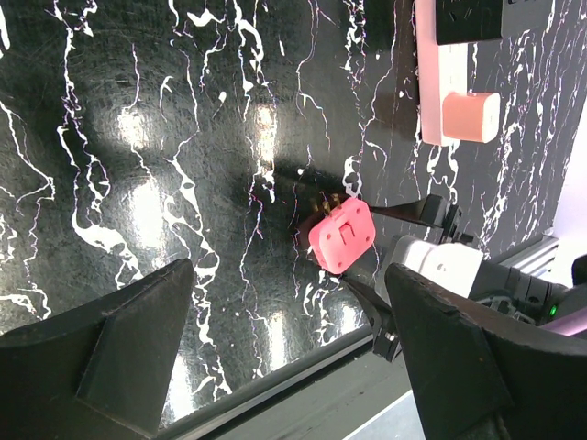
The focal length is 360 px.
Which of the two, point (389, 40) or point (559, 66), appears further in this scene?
point (559, 66)

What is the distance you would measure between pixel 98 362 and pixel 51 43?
0.183 metres

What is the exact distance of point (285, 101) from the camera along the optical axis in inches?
10.84

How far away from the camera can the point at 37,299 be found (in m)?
0.213

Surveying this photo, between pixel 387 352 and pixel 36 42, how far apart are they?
28.3cm

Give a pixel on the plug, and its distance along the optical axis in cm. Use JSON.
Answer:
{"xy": [341, 236], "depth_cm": 31.4}

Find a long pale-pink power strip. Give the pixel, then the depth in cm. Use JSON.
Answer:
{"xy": [440, 82], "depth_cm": 33.6}

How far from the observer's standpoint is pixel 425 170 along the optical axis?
0.406m

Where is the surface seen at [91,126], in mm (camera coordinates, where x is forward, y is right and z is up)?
(204, -118, 56)

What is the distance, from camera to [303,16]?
0.263 m

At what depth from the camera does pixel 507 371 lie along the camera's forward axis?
68 mm

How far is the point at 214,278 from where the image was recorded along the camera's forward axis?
0.928 feet

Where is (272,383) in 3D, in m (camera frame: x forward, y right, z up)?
(0.363, -0.022, -0.163)

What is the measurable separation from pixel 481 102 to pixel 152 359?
1.091 ft

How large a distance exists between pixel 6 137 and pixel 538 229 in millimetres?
785

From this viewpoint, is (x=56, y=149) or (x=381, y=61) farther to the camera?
(x=381, y=61)

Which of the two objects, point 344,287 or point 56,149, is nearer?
point 56,149

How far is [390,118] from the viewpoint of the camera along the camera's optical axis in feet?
1.143

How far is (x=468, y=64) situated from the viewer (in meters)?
0.398
